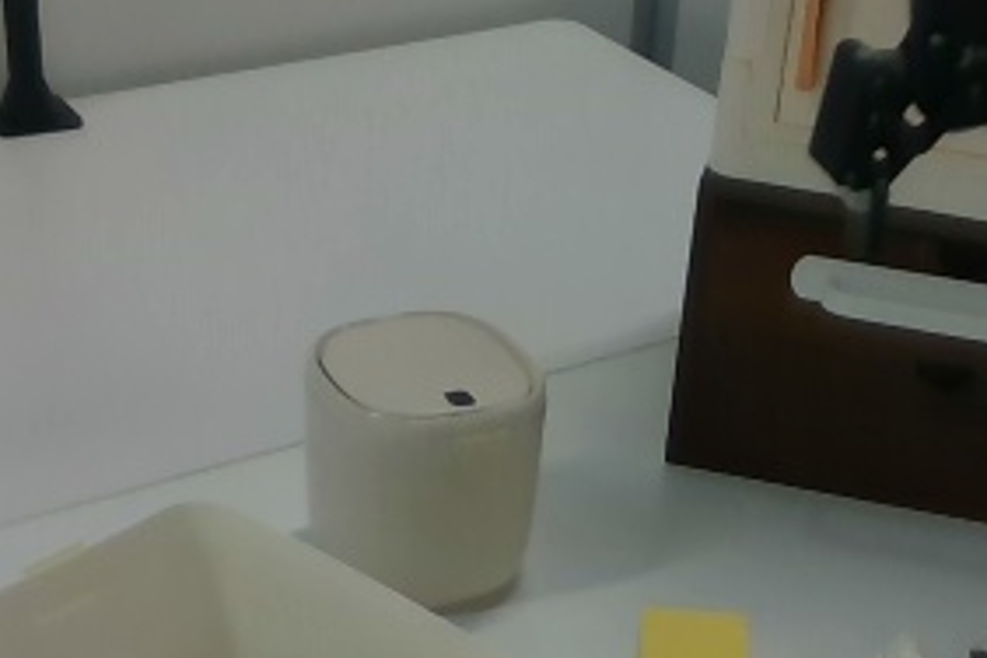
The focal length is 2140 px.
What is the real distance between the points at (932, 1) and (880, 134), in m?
0.075
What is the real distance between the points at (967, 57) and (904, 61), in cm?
2.9
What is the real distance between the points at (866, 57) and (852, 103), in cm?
2.1
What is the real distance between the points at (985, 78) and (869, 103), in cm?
6.0
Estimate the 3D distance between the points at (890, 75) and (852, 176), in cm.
4.8
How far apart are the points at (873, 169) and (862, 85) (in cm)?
4.8
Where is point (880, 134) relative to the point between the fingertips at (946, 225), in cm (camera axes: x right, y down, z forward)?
-3.8, -3.5, -4.5
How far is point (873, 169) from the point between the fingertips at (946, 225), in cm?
7.3
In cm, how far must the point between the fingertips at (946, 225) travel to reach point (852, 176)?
8.4
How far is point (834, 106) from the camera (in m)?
0.957
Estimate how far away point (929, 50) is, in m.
0.940
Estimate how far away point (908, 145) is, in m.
0.962
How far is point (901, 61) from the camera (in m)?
0.944
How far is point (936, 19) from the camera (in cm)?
92.9
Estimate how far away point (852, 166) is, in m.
0.962
